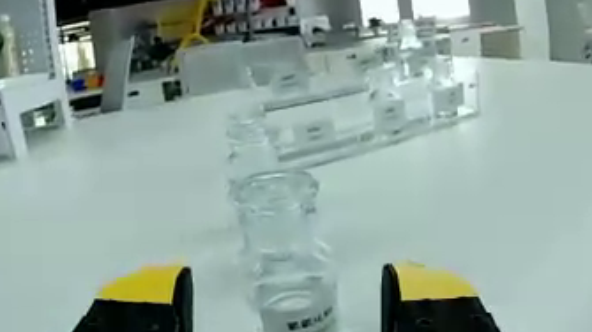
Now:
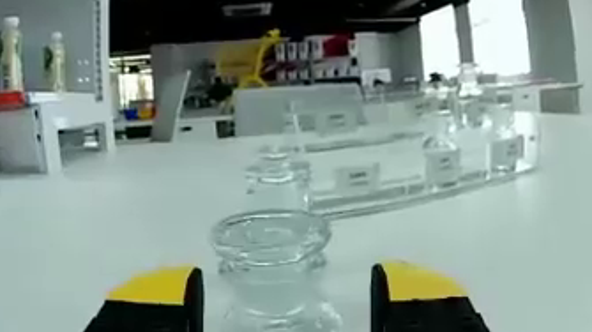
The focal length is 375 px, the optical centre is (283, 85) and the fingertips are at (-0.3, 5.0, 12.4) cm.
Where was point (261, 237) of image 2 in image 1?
[266, 193]
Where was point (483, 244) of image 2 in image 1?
[432, 185]
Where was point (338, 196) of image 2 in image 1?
[298, 149]
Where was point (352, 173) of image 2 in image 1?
[309, 128]
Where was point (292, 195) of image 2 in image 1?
[269, 155]
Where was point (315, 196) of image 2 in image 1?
[279, 151]
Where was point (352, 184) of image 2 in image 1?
[310, 138]
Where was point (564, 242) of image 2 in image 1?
[505, 181]
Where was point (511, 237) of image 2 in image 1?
[457, 177]
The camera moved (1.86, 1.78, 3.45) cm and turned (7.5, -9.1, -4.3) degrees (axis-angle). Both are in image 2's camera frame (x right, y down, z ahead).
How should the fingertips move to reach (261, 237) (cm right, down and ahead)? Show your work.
In image 1: (266, 193)
Lens distortion: small
With the camera's turn undone = (266, 193) rotated by (-7.5, 9.1, 4.3) degrees = (316, 250)
Parallax in x = 316 − 261 = 55 px
Pixels from centre = 316 − 283 = 33 px
Depth = (focal length × move right − pixels from centre × move ahead) ÷ parallax = (375 × 1.86 − 33 × 3.45) ÷ 55 = (697.5 − 113.85) ÷ 55 = 583.65 ÷ 55 = 10.6 cm
Right of the camera ≈ -0.7 cm
Down from the camera ≈ 4.6 cm
From the fingertips = (right, down, depth) − fingertips = (-0.7, 4.6, 10.6) − (-0.3, 5.0, 12.4) = (-0.4, -0.4, -1.8) cm
Between the fingers? yes
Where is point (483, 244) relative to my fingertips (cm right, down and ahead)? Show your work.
In image 1: (432, 185)
Lens distortion: too large to triangulate
Depth ≈ 24.8 cm
Right of the camera ≈ 15.9 cm
Down from the camera ≈ 12.6 cm
From the fingertips = (right, down, depth) − fingertips = (15.9, 12.6, 24.8) − (-0.3, 5.0, 12.4) = (16.2, 7.6, 12.4) cm
Between the fingers? no
